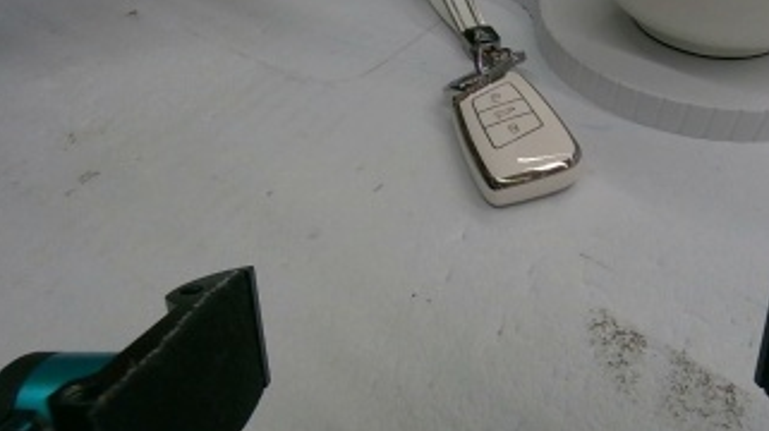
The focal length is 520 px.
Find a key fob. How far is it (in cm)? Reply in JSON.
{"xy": [521, 147], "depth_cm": 19.6}
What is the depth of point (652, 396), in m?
0.152
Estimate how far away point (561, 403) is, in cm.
15.2
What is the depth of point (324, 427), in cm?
15.1
